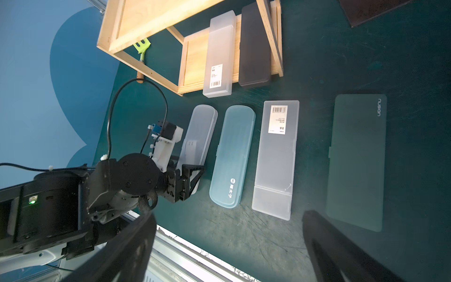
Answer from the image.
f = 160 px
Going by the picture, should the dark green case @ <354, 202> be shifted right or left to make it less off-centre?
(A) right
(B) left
(B) left
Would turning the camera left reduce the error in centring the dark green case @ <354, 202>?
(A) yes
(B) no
(B) no
